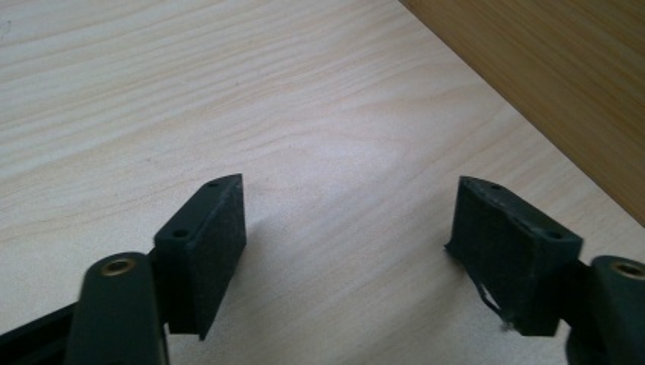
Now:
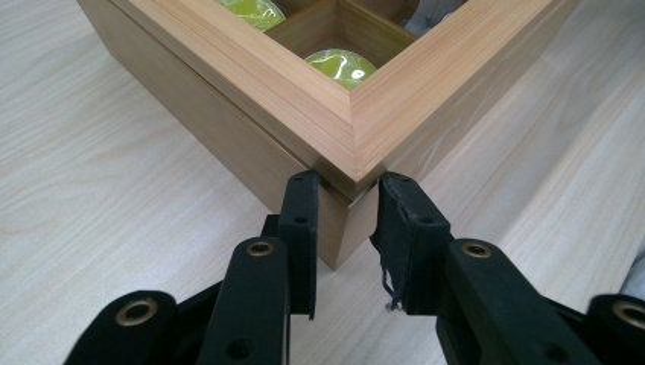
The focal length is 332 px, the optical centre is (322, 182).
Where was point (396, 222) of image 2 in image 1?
on the gripper
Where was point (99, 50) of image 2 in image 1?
out of view
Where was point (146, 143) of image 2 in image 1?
[442, 103]
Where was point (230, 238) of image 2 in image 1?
hidden
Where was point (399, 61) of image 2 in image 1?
out of view
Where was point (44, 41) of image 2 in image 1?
out of view
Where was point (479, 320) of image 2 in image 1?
on the gripper
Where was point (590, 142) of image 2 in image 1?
out of view
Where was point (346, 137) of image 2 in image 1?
out of view
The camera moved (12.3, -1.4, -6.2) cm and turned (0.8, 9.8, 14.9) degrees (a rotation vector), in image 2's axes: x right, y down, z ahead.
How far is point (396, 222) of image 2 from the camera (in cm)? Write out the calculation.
Match in image 1: it moves with the camera, so can't triangulate
Estimated depth: about 8.1 cm
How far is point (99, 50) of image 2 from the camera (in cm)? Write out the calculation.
Match in image 1: out of view, so can't triangulate
Estimated depth: about 24.3 cm
